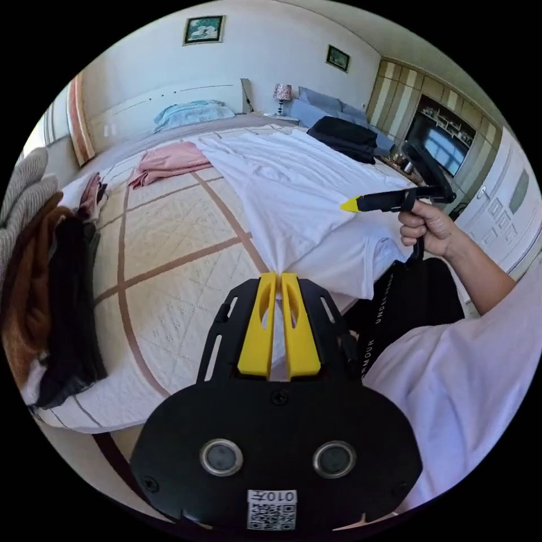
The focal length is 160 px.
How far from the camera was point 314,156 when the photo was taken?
1.417ft

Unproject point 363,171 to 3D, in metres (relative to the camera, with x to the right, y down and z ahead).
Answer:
(0.310, -0.360, 0.418)

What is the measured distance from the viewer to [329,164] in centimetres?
40.2

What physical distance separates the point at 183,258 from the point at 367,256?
0.277 metres

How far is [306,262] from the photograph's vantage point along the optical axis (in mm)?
208

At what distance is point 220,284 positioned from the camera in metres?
0.170

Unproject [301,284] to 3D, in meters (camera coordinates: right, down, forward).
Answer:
(0.020, 0.005, 0.109)

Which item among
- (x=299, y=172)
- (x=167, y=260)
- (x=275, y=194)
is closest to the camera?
(x=167, y=260)

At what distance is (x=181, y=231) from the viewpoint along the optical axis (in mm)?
197

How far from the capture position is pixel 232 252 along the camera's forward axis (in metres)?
0.191

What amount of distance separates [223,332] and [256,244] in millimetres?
142

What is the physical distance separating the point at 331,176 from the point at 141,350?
19.48 inches

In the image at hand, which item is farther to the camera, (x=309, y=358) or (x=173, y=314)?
(x=173, y=314)

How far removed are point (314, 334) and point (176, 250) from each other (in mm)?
191

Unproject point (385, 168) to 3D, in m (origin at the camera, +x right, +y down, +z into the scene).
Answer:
(0.550, -0.525, 0.541)

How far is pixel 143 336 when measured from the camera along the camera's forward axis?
0.128 meters

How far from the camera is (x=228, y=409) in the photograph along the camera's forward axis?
1.66 inches

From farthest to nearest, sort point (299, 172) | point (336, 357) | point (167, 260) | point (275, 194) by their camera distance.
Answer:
point (299, 172) > point (275, 194) > point (167, 260) > point (336, 357)

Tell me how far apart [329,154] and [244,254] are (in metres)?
0.568

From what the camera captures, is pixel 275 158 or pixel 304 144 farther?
pixel 304 144

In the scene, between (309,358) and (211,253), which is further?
(211,253)

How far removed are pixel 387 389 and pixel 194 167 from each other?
0.558m

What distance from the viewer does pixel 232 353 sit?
0.217 ft
